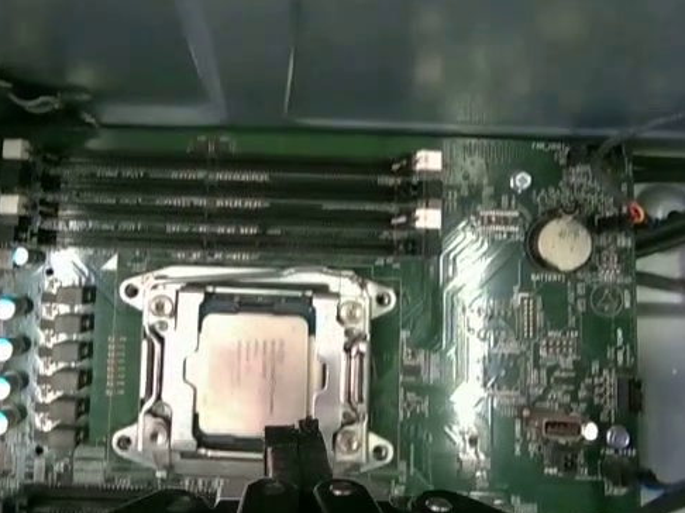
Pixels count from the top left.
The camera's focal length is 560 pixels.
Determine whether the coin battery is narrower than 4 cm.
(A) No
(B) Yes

B

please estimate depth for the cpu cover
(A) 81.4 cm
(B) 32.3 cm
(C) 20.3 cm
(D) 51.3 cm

C

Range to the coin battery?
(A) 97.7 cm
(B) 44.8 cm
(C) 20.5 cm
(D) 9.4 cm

C

